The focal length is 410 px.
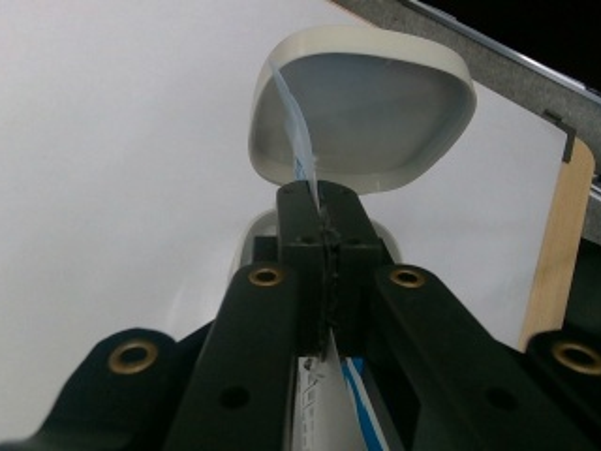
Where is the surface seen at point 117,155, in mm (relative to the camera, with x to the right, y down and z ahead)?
(-129, -50, 281)

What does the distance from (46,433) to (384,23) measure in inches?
55.12

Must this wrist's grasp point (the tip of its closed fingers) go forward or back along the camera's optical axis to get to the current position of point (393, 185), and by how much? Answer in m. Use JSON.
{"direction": "forward", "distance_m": 0.068}

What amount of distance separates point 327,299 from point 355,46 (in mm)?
72

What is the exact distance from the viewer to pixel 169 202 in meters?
0.28

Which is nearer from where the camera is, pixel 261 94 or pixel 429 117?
pixel 261 94

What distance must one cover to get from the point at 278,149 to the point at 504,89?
139.7 cm

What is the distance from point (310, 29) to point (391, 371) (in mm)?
96

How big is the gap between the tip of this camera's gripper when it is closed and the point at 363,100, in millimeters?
55

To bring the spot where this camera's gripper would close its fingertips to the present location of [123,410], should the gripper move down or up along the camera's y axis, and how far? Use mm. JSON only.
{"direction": "down", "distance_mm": 22}

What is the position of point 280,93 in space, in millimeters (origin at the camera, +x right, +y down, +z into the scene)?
(-6, -42, 130)

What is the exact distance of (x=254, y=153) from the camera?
6.34 inches

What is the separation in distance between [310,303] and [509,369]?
41 millimetres

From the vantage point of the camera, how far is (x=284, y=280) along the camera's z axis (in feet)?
0.26

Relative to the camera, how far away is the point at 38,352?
0.23 meters

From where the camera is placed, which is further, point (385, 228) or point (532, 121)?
point (532, 121)

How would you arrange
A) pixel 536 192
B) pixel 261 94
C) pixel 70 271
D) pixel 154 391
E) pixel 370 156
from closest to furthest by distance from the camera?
pixel 154 391 → pixel 261 94 → pixel 370 156 → pixel 70 271 → pixel 536 192

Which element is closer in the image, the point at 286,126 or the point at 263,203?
the point at 286,126

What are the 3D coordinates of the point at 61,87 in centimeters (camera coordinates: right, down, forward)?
(-17.6, -10.2, 29.1)

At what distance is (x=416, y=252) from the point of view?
306 millimetres

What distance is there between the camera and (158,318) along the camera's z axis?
246mm

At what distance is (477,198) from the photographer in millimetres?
339

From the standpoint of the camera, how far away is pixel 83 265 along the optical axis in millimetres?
248

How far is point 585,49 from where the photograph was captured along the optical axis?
1.23 m

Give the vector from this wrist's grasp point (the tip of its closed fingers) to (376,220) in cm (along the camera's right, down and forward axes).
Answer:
(5.1, -0.5, 19.6)

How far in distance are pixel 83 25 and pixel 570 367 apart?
37.8 centimetres

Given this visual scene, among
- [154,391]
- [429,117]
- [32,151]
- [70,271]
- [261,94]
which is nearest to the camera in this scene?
[154,391]
